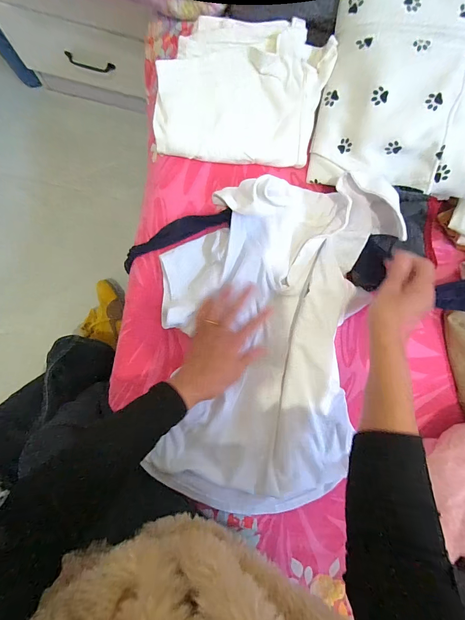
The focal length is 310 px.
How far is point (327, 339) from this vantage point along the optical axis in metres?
0.458

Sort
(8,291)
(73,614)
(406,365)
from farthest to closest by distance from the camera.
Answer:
(8,291)
(406,365)
(73,614)

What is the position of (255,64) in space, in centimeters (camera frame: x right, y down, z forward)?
(3.4, -36.3, 45.3)

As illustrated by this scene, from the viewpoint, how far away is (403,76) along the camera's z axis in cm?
41.3

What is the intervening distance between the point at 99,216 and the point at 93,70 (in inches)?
15.22

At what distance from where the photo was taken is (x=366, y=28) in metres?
0.413

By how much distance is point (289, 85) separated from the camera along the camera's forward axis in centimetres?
46.0

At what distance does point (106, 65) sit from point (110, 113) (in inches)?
7.52

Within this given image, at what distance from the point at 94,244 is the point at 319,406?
87.7 cm

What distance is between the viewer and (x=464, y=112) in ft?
1.383

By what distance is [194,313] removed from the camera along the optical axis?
452mm

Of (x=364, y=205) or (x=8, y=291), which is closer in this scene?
(x=364, y=205)

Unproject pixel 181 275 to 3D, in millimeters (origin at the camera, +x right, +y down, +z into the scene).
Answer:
(-79, -54, 473)

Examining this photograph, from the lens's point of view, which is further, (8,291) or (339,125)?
(8,291)

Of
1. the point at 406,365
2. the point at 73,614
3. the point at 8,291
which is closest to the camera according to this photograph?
the point at 73,614

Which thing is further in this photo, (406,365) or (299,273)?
(299,273)

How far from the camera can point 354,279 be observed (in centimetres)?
47.9

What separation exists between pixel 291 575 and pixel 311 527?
0.250ft

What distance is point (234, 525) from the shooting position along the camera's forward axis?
0.466 metres

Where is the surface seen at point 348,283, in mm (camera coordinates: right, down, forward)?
(172, -39, 452)

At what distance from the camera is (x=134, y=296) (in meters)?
0.490

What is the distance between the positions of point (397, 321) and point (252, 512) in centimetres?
34.5

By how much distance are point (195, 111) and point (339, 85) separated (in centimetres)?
21.5
